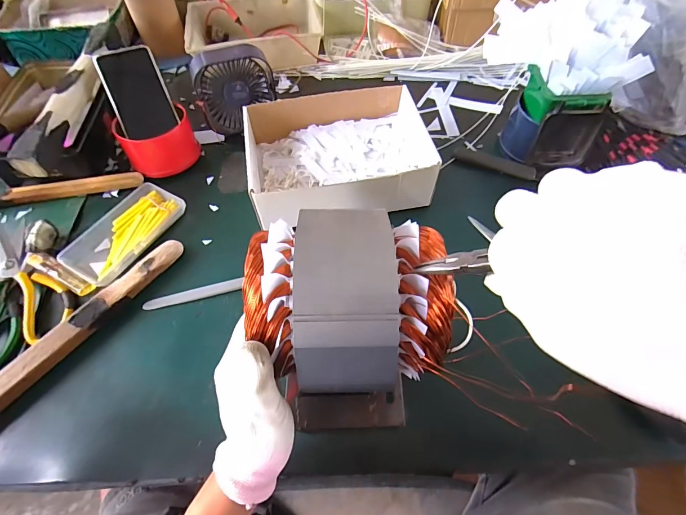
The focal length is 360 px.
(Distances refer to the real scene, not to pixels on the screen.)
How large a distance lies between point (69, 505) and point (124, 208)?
3.194 ft

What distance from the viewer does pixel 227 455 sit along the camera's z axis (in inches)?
11.05

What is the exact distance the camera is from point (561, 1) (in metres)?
0.43

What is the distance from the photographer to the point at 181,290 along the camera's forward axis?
0.47 meters

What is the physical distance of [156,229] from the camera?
1.611ft

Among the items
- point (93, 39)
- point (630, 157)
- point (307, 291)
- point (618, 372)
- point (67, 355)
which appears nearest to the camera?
point (618, 372)

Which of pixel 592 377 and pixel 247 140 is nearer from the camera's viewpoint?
pixel 592 377

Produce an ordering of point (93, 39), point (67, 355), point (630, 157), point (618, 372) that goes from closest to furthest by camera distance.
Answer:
point (618, 372), point (67, 355), point (630, 157), point (93, 39)

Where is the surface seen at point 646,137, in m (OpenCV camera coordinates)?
(0.452, -0.179, 0.541)

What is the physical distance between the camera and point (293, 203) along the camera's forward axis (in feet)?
1.47

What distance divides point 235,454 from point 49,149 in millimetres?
453

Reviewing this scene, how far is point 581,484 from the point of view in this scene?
1.601 feet

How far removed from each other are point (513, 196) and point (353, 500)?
502 mm

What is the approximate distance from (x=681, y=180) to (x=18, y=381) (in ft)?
1.84

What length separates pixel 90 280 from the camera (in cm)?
45.8

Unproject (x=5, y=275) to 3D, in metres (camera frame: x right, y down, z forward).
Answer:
(-0.420, 0.023, 0.451)

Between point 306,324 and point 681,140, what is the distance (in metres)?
0.64

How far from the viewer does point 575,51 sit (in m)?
0.45

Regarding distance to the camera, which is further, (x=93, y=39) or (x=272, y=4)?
(x=272, y=4)

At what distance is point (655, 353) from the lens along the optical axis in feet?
0.47

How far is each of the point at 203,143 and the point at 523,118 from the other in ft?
1.62

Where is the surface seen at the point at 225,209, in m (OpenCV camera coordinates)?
(-0.172, -0.071, 0.531)

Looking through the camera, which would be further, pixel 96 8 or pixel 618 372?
pixel 96 8
